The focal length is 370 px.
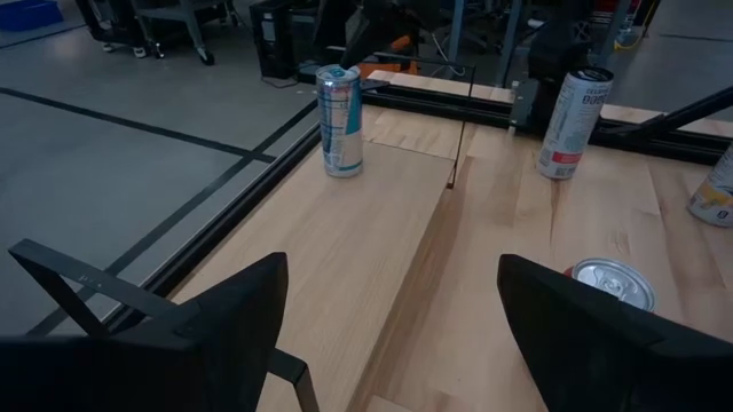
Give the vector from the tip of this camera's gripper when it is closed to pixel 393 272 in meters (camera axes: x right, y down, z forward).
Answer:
(0.015, 0.045, 0.266)

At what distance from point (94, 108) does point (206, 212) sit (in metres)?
1.852

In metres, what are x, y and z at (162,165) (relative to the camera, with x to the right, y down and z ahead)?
(-1.254, -0.270, 2.234)

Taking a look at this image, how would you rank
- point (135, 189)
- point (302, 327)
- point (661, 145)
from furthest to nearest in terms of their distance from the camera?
point (135, 189), point (661, 145), point (302, 327)

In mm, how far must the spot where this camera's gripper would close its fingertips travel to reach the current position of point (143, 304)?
152

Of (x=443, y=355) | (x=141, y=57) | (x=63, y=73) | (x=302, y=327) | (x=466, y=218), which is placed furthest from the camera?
(x=141, y=57)

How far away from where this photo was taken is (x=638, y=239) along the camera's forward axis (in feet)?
1.549

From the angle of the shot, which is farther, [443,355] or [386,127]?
[386,127]

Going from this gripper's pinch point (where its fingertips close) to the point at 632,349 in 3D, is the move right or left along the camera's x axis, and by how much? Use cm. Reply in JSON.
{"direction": "right", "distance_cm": 3.5}

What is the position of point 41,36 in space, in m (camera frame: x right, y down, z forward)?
(-3.819, -2.031, 4.291)

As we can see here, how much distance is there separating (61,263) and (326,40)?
1.152ft

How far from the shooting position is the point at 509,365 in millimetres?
349

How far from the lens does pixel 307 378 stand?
0.569 ft

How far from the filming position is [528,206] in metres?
0.523

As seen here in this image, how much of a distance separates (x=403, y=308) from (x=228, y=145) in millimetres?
2281

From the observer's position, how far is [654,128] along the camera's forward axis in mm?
602

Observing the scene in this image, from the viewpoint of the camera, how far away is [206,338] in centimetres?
5.9

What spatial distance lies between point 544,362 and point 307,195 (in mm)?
408

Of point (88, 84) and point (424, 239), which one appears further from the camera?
point (88, 84)

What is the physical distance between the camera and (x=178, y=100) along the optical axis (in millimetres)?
2970

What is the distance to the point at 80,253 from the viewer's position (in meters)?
1.676

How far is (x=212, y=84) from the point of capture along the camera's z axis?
321.6 cm

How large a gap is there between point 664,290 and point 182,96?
10.984 feet

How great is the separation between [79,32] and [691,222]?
590.3 centimetres

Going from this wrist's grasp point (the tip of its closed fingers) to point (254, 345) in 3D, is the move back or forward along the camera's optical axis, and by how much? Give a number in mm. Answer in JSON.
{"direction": "back", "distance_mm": 31}

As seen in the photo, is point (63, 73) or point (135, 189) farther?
point (63, 73)

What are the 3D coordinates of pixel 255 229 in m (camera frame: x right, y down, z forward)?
(-0.129, 0.023, 0.425)
